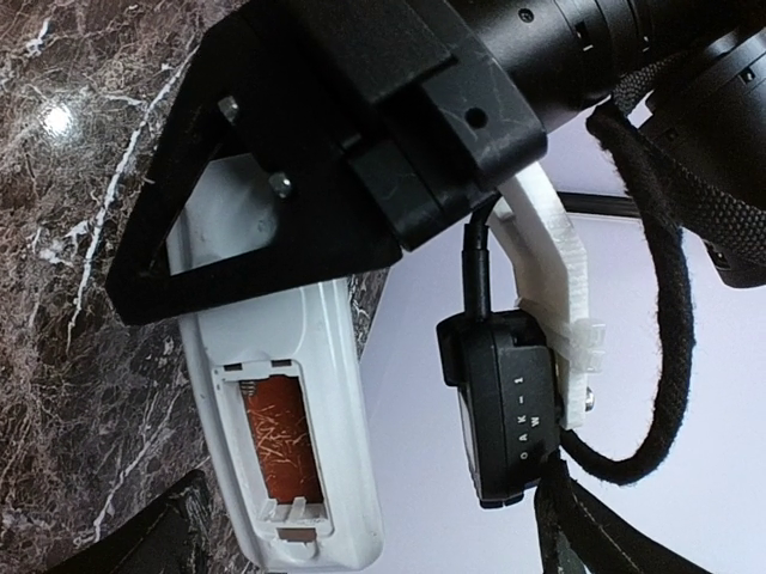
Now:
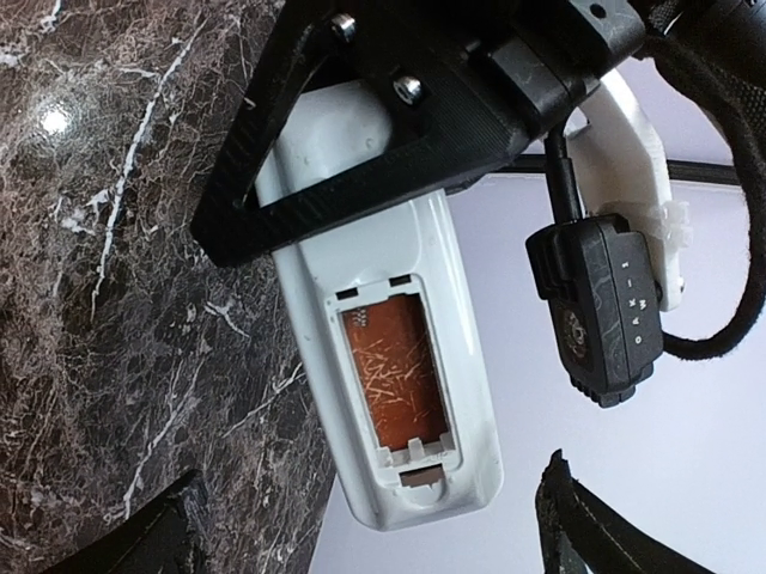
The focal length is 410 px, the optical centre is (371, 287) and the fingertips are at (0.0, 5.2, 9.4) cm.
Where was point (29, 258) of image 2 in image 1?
[6, 289]
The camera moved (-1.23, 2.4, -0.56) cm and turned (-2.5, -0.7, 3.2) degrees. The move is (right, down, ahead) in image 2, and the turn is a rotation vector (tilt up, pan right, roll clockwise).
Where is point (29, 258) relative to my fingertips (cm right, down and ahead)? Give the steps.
In image 1: (6, 289)
Lens distortion: too large to triangulate
Depth by eye ≈ 19.8 cm
Right of the camera ≈ -21.9 cm
Down from the camera ≈ -1.8 cm
Offset = (right, down, depth) − fingertips = (-21.9, -1.8, 19.8) − (0.0, 5.2, 9.4) = (-21.9, -7.0, 10.4) cm
Is that point where the fingertips would close? no
